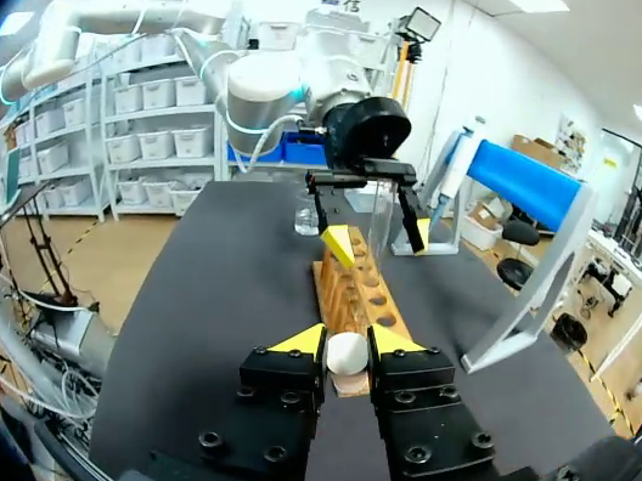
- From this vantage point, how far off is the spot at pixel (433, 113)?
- About 227.0 cm.
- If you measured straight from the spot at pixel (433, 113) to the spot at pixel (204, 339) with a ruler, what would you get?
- approx 278.8 cm
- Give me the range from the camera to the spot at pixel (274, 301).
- Looks like 37.3 cm.
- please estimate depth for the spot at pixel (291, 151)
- It's 177.3 cm away.
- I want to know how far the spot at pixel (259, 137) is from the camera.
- I'd say 37.8 cm.
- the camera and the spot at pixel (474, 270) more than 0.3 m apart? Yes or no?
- Yes.
